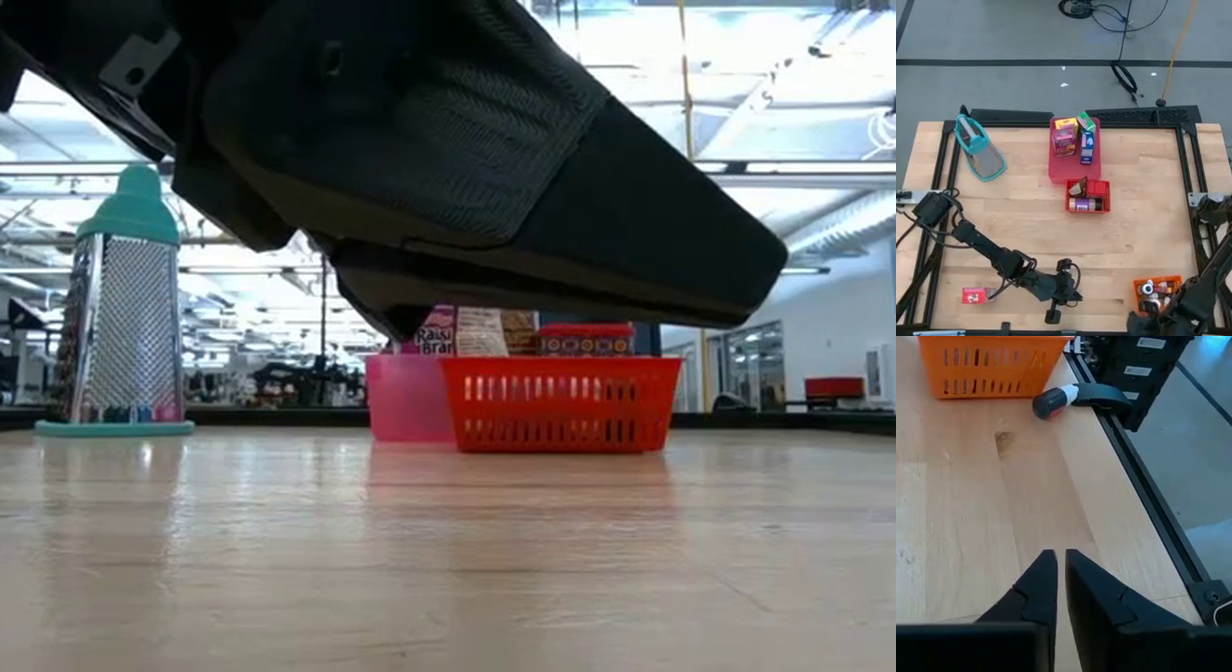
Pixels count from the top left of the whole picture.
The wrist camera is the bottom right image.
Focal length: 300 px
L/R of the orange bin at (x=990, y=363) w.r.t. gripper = left
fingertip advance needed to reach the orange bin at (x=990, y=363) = 5.6 inches
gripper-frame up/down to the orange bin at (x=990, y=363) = up by 3.1 inches
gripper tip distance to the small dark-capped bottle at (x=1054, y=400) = 6.5 inches
